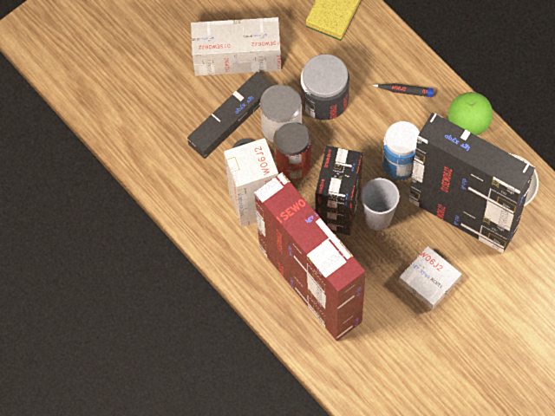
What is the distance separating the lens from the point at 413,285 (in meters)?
3.241

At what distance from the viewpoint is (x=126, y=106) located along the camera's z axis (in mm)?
3408

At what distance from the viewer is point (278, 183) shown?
10.007ft

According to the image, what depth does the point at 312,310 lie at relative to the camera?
324.7 centimetres

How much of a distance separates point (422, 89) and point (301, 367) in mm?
568

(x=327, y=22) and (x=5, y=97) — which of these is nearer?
(x=327, y=22)

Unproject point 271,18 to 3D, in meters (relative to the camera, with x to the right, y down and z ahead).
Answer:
(-0.010, -0.345, 3.366)

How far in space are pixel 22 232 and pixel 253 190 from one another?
1257 millimetres

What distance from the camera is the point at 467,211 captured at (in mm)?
3212

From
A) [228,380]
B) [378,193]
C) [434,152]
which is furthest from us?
[228,380]

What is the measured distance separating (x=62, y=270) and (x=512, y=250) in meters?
1.338

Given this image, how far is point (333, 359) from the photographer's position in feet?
10.585

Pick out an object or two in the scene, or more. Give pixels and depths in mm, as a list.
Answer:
- marker [407, 89]: 3390 mm

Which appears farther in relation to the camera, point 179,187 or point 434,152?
point 179,187

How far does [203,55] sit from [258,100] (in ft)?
0.434

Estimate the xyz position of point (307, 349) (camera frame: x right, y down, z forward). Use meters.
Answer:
(0.052, 0.248, 3.233)

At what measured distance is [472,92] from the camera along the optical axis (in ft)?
10.965

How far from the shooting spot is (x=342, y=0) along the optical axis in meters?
3.447
